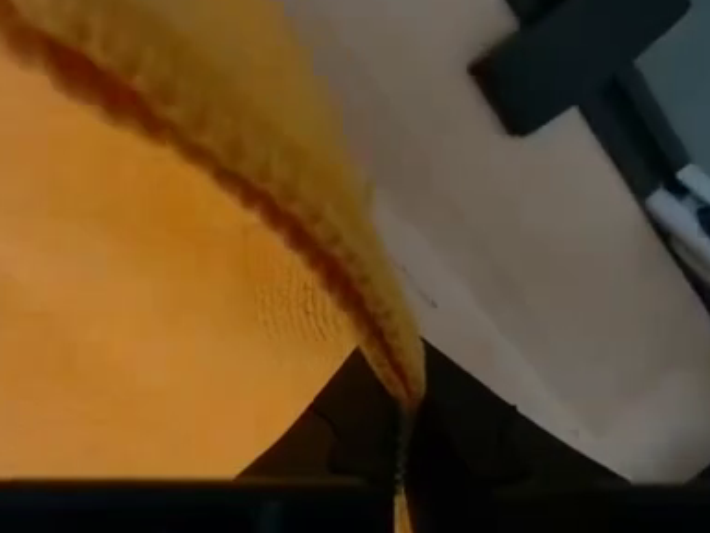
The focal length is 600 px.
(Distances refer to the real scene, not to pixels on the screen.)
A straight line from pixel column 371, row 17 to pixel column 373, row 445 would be 4.9 inches long.
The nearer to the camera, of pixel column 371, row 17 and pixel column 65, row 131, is pixel column 65, row 131.
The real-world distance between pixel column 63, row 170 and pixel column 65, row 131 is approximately 0.4 inches.
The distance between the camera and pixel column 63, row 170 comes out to 5.4 inches.
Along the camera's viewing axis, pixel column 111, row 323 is 6.1 inches out.
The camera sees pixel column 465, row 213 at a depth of 7.0 inches.
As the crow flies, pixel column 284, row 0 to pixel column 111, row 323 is 3.7 inches.
